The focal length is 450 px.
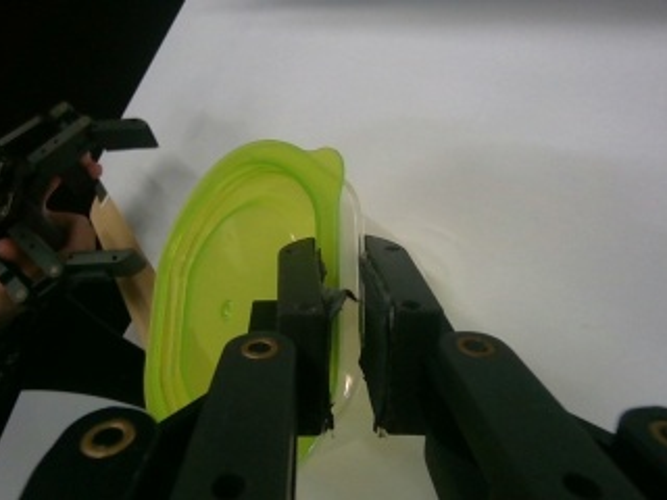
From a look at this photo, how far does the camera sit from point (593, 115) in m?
0.152

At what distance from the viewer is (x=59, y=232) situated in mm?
294

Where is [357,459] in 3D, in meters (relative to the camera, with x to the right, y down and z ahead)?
(0.009, 0.078, 0.169)

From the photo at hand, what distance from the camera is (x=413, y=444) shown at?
0.512 feet

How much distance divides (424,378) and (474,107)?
136 millimetres

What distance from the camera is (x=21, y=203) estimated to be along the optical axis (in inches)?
10.76

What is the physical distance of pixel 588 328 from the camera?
0.133 m

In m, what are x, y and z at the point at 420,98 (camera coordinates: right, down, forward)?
(0.038, -0.067, 0.203)

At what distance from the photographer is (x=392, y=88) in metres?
0.217

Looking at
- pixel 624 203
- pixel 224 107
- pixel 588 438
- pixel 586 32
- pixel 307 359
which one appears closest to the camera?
pixel 588 438

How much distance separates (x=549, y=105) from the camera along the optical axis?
163 mm

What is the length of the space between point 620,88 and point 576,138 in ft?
0.062

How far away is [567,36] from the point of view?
167mm

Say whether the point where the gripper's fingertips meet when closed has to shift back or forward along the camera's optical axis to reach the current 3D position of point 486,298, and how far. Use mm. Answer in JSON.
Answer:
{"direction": "forward", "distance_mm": 42}

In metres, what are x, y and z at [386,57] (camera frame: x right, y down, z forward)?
(0.026, -0.096, 0.227)

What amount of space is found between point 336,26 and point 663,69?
0.175m

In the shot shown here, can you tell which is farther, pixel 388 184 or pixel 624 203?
pixel 388 184

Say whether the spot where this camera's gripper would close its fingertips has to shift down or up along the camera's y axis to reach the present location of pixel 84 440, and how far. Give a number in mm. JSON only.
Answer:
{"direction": "down", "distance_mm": 17}

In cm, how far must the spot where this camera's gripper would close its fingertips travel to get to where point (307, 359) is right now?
3.6

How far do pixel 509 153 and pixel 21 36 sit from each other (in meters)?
0.576

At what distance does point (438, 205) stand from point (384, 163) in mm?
38

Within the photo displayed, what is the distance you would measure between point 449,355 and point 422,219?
4.54 inches

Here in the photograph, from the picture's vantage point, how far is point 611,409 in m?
0.124

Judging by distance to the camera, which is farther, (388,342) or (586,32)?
(586,32)

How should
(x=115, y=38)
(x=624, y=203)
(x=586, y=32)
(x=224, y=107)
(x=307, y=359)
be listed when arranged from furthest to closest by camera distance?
(x=115, y=38) > (x=224, y=107) > (x=586, y=32) > (x=624, y=203) > (x=307, y=359)

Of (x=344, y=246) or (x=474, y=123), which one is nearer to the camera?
(x=344, y=246)

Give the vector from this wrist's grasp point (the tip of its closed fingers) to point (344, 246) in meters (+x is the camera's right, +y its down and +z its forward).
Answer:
(0.002, -0.007, -0.001)
